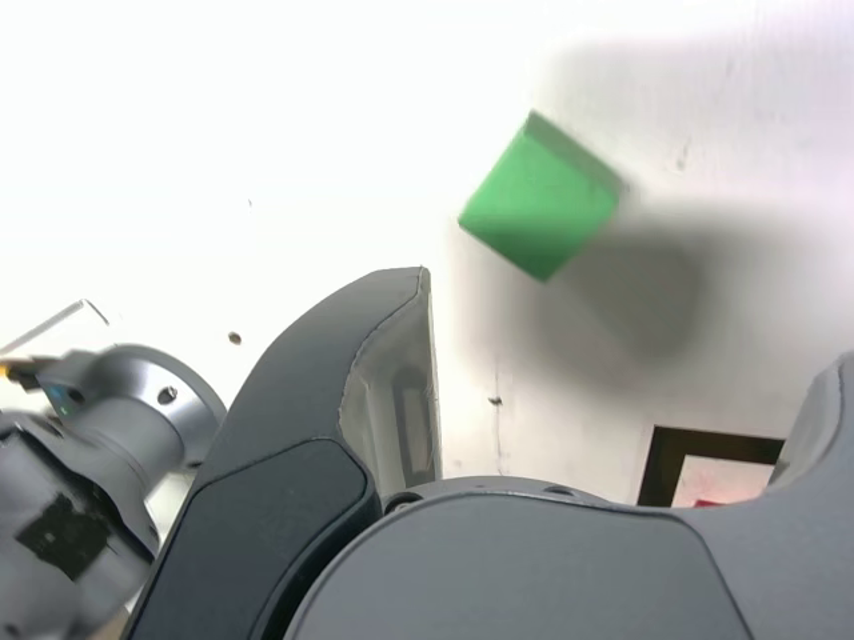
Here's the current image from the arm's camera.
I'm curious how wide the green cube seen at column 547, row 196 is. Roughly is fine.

41 millimetres.

